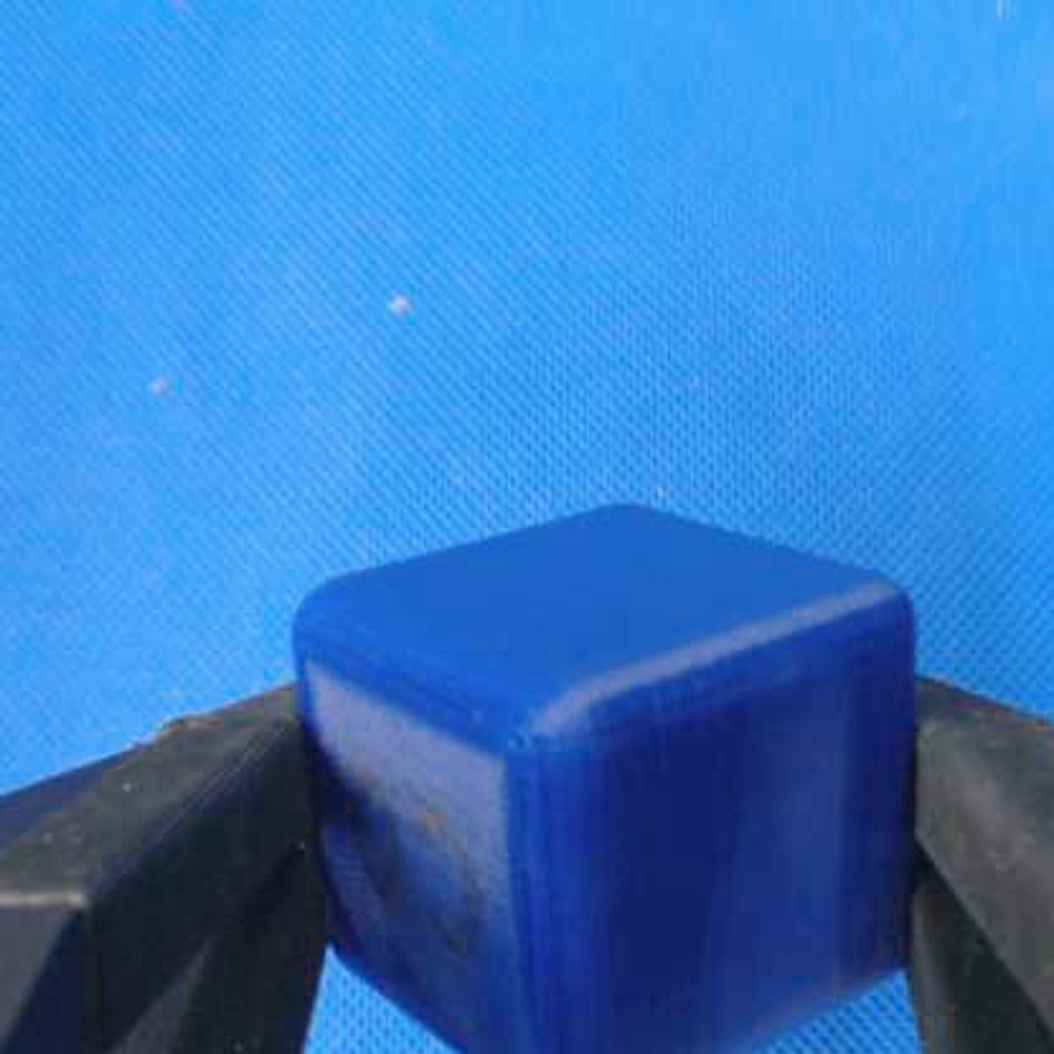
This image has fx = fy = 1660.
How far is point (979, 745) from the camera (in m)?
0.123
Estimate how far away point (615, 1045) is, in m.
0.121
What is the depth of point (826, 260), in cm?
21.7
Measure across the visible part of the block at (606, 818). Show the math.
True span: about 4.9 cm
Edges: (327, 861), (912, 772)
Span in the image = sqrt((912 - 327)^2 + (861 - 772)^2) = 592 px
